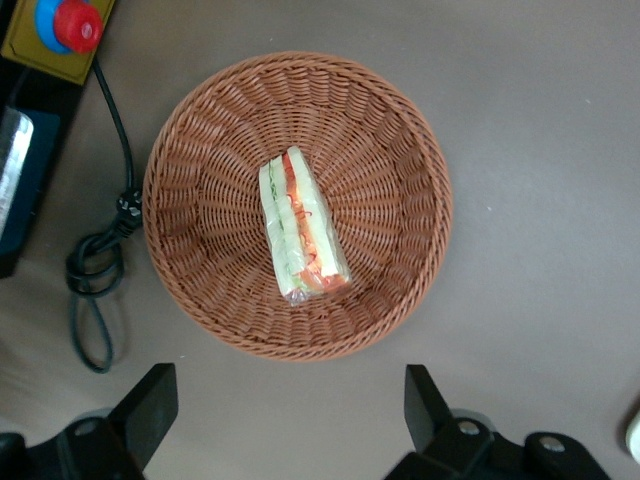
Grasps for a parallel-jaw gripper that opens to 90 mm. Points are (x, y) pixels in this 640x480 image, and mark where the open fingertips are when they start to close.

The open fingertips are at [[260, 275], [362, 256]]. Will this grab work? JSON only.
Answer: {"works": true}

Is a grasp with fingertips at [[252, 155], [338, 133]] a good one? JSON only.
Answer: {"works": false, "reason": "slips"}

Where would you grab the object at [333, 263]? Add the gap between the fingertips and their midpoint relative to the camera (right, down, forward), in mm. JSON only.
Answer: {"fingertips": [[260, 258], [342, 226]], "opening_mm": 75, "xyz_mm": [-18, -2, 326]}

